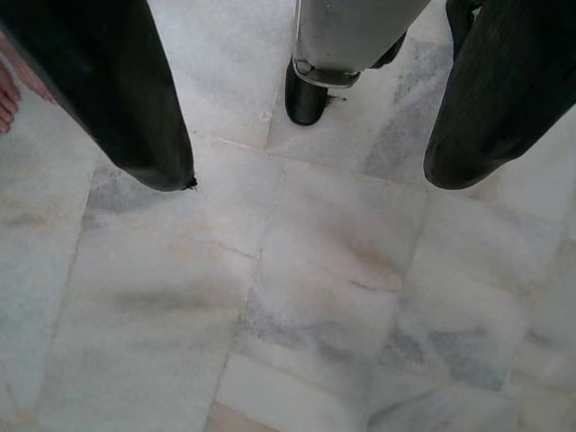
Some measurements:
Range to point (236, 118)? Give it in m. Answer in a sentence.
The z-distance from the camera to point (236, 118) is 0.616 meters.
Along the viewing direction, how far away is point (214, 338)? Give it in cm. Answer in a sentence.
The z-distance from the camera to point (214, 338) is 67.4 centimeters.
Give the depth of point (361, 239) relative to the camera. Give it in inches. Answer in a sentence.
Seen from the camera, point (361, 239) lies at a depth of 26.0 inches.
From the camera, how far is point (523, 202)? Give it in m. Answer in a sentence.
The camera is separated from point (523, 202) by 0.668 meters.
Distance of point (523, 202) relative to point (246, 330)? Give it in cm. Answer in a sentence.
Measured in 3D, the distance from point (246, 330) to point (523, 202) is 57.5 centimeters.
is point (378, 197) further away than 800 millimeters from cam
no
